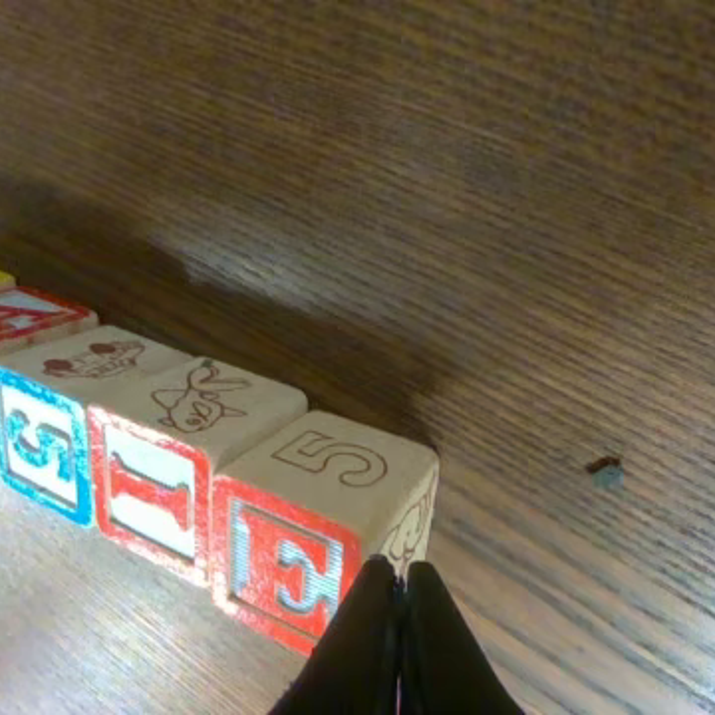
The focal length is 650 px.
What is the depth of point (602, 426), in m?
0.108
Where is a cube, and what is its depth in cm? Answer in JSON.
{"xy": [324, 499], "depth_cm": 10.6}
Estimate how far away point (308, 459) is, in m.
0.115
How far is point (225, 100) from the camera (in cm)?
12.2
